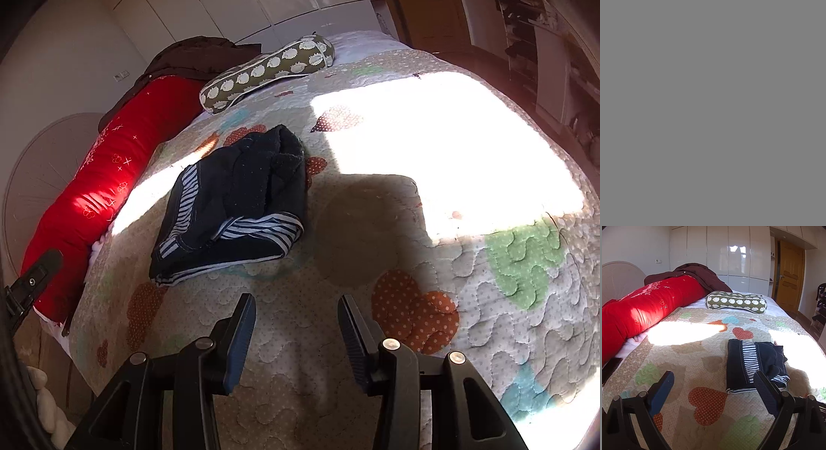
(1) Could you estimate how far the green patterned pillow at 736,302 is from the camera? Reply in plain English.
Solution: From where the picture was taken, the green patterned pillow at 736,302 is about 25.3 inches away.
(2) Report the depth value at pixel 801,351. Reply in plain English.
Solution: The camera is separated from pixel 801,351 by 12.7 inches.
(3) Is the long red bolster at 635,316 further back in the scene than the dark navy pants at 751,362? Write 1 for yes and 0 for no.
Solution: 1
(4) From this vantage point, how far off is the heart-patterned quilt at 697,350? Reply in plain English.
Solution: Along the camera's viewing axis, the heart-patterned quilt at 697,350 is 13.7 inches out.
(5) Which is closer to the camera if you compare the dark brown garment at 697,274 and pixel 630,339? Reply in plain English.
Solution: Of the dark brown garment at 697,274 and pixel 630,339, the shallower in depth is pixel 630,339.
